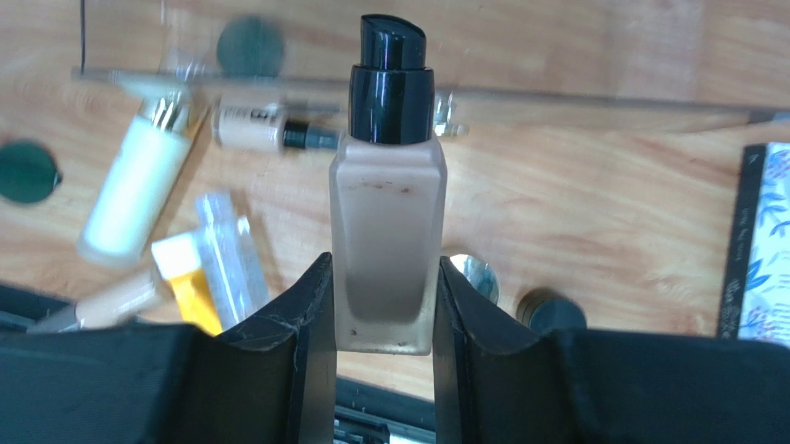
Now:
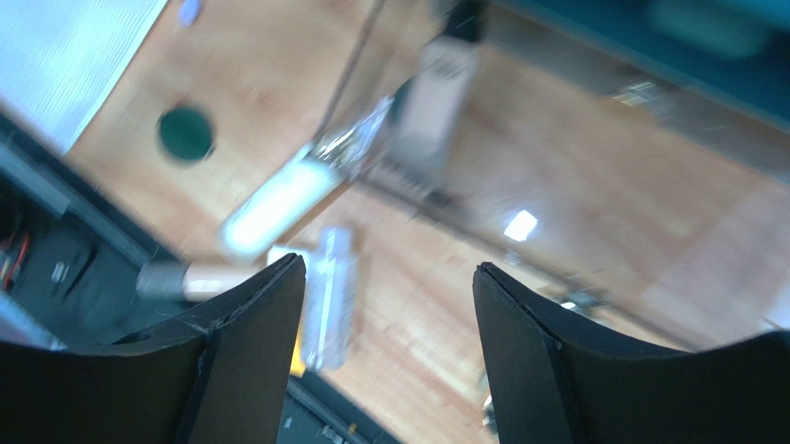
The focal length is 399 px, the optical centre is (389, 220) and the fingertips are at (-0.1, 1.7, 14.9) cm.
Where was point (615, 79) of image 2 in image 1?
out of view
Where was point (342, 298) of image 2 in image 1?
[241, 261]
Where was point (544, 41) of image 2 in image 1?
out of view
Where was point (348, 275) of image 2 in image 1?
[239, 236]
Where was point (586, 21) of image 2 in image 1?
out of view
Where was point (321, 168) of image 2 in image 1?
[159, 135]
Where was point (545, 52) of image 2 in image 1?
out of view
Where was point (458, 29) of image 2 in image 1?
out of view
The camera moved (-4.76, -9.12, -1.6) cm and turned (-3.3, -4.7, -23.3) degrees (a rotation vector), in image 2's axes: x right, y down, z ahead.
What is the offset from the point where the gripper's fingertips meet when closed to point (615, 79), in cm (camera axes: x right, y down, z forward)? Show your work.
Same point in image 1: out of view, so can't triangulate
Depth ≈ 28.9 cm
Right of the camera ≈ 16.5 cm
Down from the camera ≈ -10.3 cm
Offset = (right, down, depth) - fingertips = (16.5, -10.3, 28.9) - (-0.1, 1.7, 14.9) = (16.6, -12.0, 14.0) cm
Between the fingers? no
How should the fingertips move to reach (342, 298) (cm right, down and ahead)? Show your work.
Same point in image 1: (241, 261)
Lens distortion: small
With the camera's turn undone = (241, 261) rotated by (3.3, 4.7, 23.3) degrees = (277, 184)
Shift in y = 184 - 298 = -114 px
Pixels from centre = 184 - 220 = -36 px
Depth = (focal length * move down - pixels from centre * move ahead) / shift = (399 * (-9.12) - (-36) * (-1.6)) / (-114) = (-3638.88 - 57.6) / (-114) = -3696.48 / (-114) = 32.4 cm
Right of the camera = (x - centre x) * depth / focal length = (342 - 389) * 32.4 / 399 = -3.8 cm
Down from the camera = (y - centre y) * depth / focal length = (298 - 220) * 32.4 / 399 = 6.3 cm
Offset = (right, down, depth) - fingertips = (-3.8, 6.3, 32.4) - (-0.1, 1.7, 14.9) = (-3.7, 4.6, 17.5) cm
Between the fingers? no
